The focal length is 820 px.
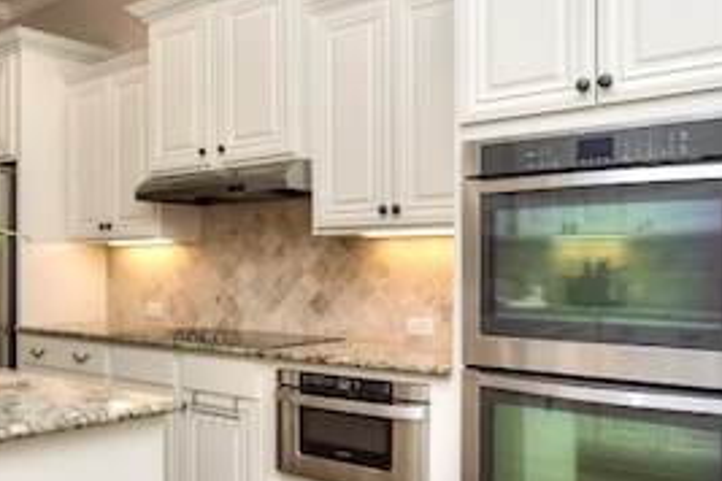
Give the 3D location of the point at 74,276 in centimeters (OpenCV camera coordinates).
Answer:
(-155, 19, 423)

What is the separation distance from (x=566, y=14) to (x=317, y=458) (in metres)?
1.58

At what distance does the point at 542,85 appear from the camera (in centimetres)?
249

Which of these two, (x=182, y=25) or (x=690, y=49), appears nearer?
(x=690, y=49)

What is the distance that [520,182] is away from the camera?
8.19ft

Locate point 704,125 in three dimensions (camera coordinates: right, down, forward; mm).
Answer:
(799, -271, 2261)

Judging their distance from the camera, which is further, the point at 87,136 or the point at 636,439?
the point at 87,136

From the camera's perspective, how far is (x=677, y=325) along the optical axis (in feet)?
7.46

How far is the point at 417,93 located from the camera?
3.01 metres

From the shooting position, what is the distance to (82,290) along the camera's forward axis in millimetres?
4269

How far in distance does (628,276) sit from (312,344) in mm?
1288

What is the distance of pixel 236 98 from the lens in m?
3.41

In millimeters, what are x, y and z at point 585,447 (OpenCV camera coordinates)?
(581, 566, 2384)

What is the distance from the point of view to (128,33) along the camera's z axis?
4.43 m

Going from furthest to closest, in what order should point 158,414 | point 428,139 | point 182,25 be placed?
point 182,25 > point 428,139 > point 158,414

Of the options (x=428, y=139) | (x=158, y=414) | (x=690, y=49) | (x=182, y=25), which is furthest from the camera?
(x=182, y=25)

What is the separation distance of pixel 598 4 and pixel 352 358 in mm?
1276

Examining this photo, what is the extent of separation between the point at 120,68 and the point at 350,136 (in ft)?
4.87

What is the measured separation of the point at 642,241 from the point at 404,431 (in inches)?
35.1

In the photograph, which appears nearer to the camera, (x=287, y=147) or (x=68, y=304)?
(x=287, y=147)

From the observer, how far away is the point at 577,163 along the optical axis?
2.41m

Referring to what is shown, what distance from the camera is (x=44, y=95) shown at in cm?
410

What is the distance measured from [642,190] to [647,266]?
194 millimetres
